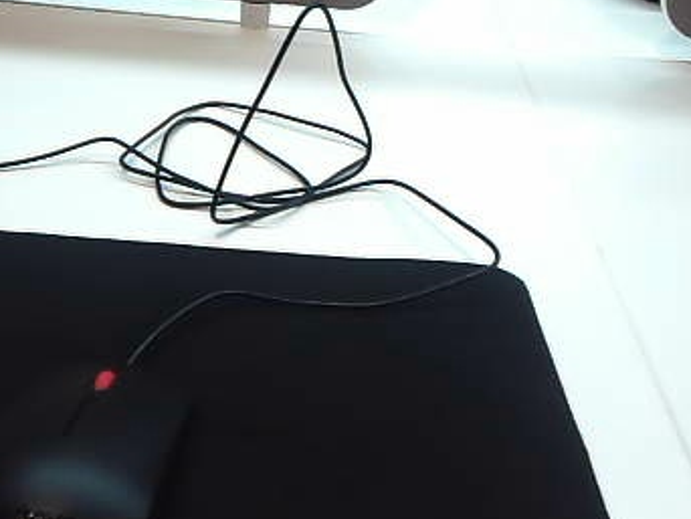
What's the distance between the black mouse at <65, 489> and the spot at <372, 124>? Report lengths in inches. 14.3
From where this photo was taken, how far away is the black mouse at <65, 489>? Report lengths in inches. 10.3
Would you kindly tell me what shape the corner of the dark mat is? The visible corner of the mat is rounded.
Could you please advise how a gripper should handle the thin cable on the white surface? Lift it gently and avoid pulling hard, since its loops cross over each other and could tighten into a knot.
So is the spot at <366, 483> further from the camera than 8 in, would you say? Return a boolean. true
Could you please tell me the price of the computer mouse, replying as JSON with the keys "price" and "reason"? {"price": null, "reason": "The price can't be told from the photo."}
